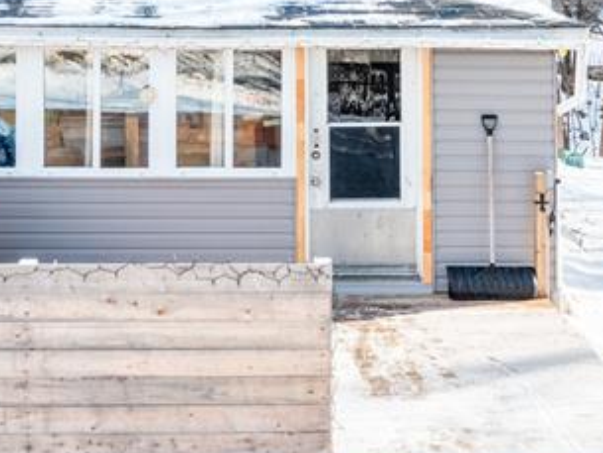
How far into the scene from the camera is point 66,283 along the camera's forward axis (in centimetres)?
565

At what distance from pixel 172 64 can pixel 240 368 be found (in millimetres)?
4180

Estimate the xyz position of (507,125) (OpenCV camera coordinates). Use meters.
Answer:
(1.56, -0.77, 9.46)

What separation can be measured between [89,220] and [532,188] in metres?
3.40

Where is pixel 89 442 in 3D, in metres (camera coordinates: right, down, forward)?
(-1.00, 1.02, 5.83)

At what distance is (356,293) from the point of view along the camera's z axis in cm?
958

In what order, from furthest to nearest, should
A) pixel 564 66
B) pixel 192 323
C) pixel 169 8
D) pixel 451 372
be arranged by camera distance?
pixel 564 66
pixel 169 8
pixel 451 372
pixel 192 323

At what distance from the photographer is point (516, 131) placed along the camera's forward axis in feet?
31.1

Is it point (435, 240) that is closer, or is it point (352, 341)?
point (352, 341)

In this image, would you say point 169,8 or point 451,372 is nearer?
point 451,372

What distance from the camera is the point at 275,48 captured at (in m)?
8.97

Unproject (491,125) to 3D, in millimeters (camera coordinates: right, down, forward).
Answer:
(1428, -763, 9374)

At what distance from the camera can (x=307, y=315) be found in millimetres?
5717

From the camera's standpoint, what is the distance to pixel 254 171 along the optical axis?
9464 mm

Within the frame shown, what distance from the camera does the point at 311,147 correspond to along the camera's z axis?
375 inches

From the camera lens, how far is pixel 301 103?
939 centimetres

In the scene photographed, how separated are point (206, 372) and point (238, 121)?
3986mm

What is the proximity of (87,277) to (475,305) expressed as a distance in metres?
4.22

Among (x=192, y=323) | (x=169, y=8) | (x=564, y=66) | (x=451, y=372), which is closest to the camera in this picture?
(x=192, y=323)

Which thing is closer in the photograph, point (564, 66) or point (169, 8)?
point (169, 8)

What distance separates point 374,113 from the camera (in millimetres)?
9562

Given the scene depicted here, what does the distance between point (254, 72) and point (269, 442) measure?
419 centimetres

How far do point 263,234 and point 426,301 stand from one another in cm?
133
